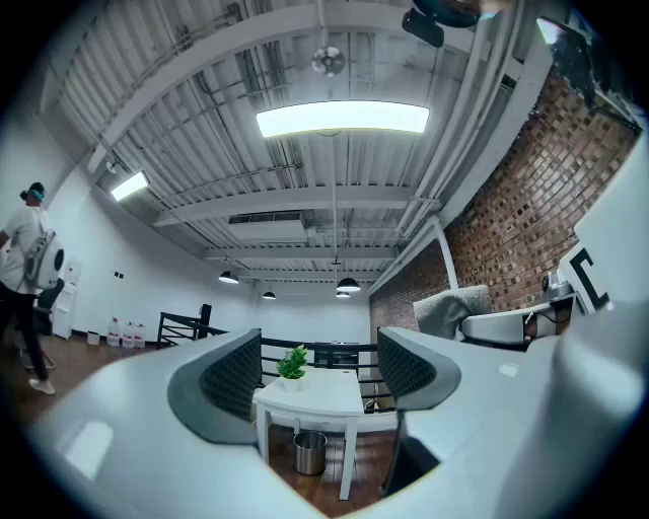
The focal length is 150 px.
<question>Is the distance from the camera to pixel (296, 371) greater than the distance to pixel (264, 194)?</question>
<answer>No</answer>
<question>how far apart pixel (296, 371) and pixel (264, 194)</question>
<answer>It's about 2.24 metres.</answer>
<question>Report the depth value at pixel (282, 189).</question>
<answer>2.13 metres.</answer>
